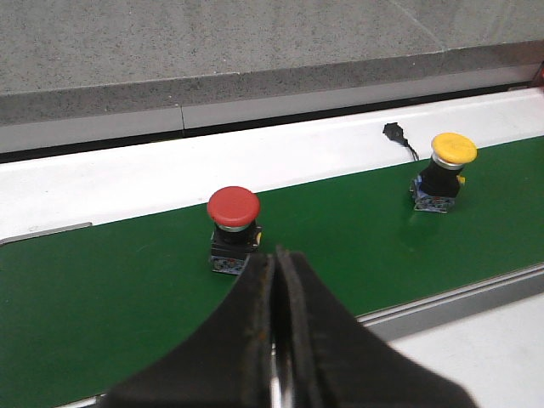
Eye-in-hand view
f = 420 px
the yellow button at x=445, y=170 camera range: 37.0 cm
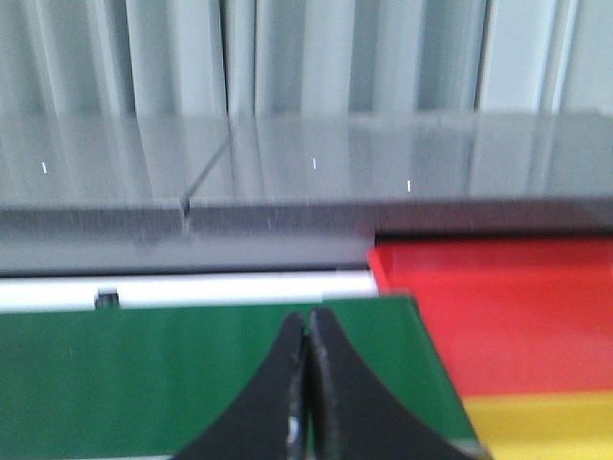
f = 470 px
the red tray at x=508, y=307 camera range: 50.0 cm
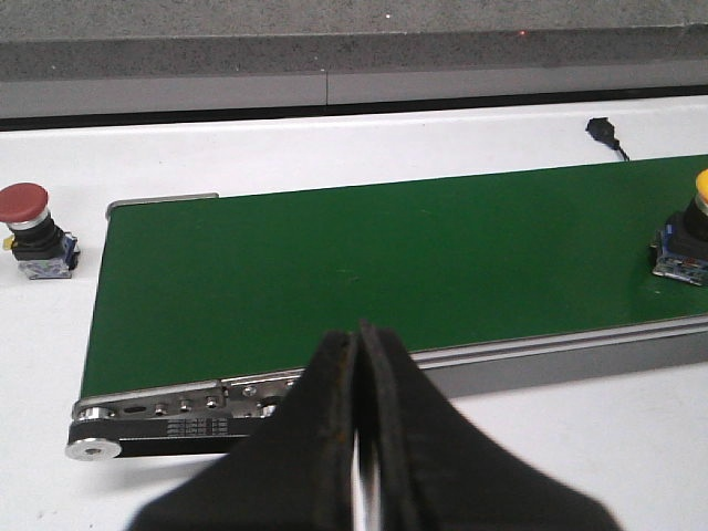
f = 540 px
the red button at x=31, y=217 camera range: 38.3 cm
